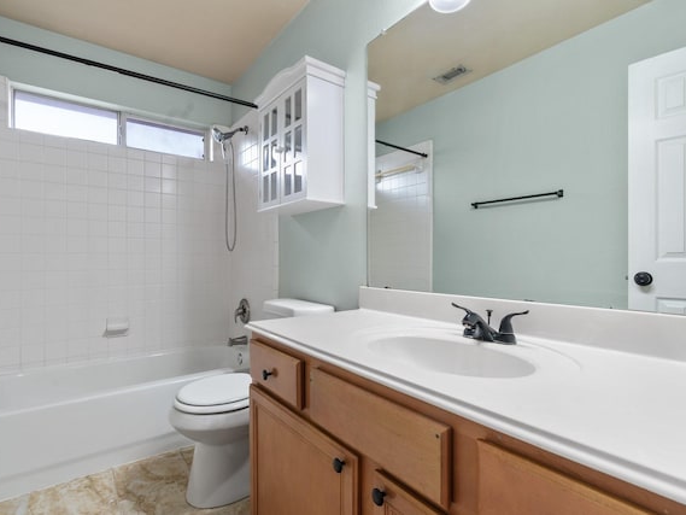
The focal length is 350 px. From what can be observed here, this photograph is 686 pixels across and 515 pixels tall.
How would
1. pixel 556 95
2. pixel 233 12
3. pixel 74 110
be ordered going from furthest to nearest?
pixel 74 110 > pixel 233 12 > pixel 556 95

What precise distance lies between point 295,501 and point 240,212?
2.09m

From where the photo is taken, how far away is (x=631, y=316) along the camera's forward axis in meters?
0.85

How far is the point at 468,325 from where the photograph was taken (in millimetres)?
1005

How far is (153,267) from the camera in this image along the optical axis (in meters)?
2.52

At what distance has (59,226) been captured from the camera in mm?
2179

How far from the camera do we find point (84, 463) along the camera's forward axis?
1680 millimetres

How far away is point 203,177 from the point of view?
277 cm

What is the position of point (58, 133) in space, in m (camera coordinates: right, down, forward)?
(-1.88, -0.82, 2.25)

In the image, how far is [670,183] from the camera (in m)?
0.82

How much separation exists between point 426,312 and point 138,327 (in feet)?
6.99

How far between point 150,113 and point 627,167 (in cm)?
280

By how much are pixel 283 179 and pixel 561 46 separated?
1191 mm

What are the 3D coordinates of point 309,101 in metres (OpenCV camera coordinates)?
(-0.15, -0.69, 1.56)

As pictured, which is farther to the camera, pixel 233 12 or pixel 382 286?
pixel 233 12

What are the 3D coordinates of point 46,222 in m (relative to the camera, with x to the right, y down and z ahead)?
(-1.87, -0.22, 2.14)

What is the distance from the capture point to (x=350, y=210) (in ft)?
5.49

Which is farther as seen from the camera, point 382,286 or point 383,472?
point 382,286

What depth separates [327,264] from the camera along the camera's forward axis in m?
1.80

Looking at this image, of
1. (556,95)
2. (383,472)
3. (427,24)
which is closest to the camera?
(383,472)

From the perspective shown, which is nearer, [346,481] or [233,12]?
[346,481]

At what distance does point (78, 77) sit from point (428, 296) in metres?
2.60

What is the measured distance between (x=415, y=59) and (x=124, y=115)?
7.10 feet
